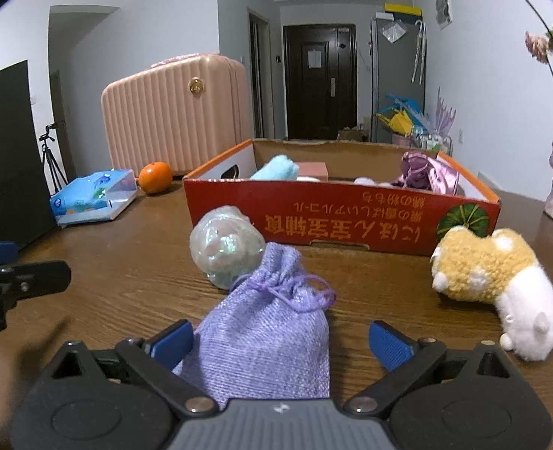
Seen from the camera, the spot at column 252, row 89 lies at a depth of 3245 mm.
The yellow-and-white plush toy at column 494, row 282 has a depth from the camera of 161 mm.
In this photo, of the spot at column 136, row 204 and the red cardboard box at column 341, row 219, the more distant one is the spot at column 136, row 204.
